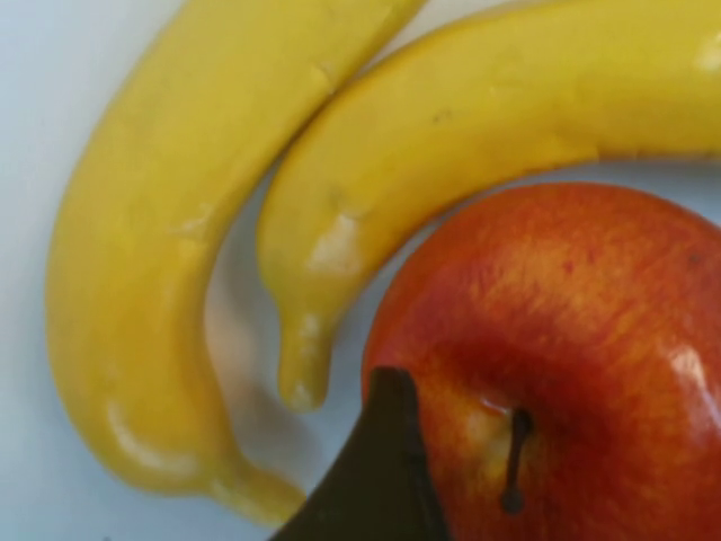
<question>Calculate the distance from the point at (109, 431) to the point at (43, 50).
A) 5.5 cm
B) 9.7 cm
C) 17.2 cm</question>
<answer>B</answer>
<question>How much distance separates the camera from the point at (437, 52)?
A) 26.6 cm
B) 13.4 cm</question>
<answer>B</answer>
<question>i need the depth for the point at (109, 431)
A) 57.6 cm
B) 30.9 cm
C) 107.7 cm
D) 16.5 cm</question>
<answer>D</answer>
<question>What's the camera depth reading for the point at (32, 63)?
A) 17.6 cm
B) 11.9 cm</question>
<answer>A</answer>
